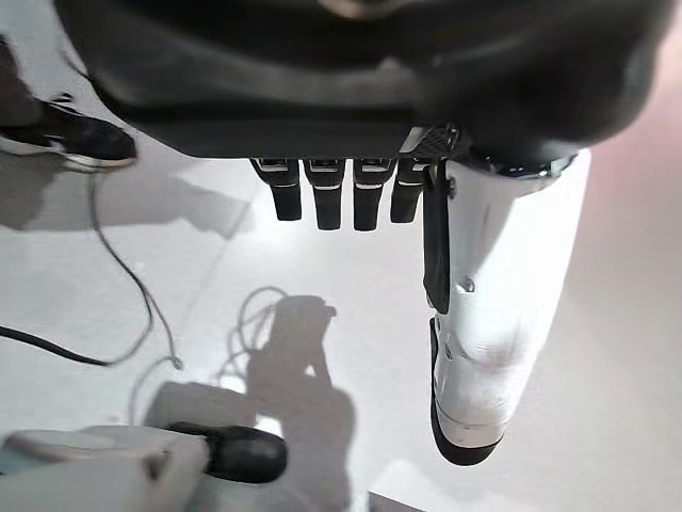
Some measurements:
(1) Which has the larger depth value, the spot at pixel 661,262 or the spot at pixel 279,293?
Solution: spot at pixel 661,262
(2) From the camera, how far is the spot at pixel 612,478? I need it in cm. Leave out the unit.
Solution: 59.7
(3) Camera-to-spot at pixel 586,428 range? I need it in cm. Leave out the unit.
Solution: 62.3
